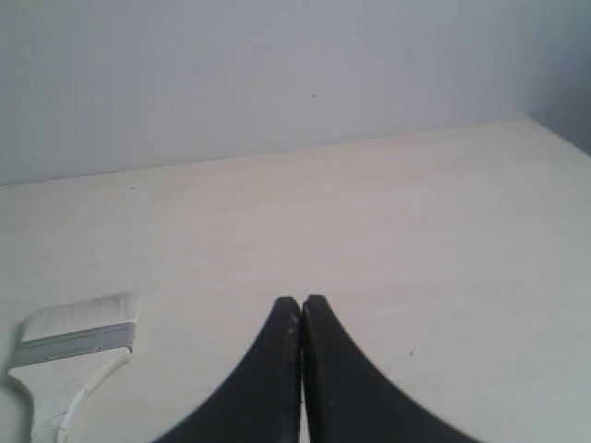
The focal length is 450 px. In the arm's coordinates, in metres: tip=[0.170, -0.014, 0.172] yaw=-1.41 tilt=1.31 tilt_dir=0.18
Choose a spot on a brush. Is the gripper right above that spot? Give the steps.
Brush: pixel (69, 354)
Where the gripper would land: below the picture
Gap right in the picture ≈ -0.199 m
Gap up in the picture ≈ 0.163 m
Picture right, in the arm's axes = (cos(yaw), sin(yaw)) = (cos(-1.41), sin(-1.41)) = (0.160, -0.987)
Picture up, in the arm's axes = (-sin(yaw), cos(yaw)) = (0.987, 0.160)
Move = gap right × picture right + gap up × picture up = -0.199 × (0.160, -0.987) + 0.163 × (0.987, 0.160) = (0.129, 0.222) m
New position = tip + move = (0.170, -0.014) + (0.129, 0.222) = (0.299, 0.208) m
Distance to move = √(0.129² + 0.222²) = 0.257 m
Lined up (within 0.02 m)? 0.257 ≥ 0.02, so no
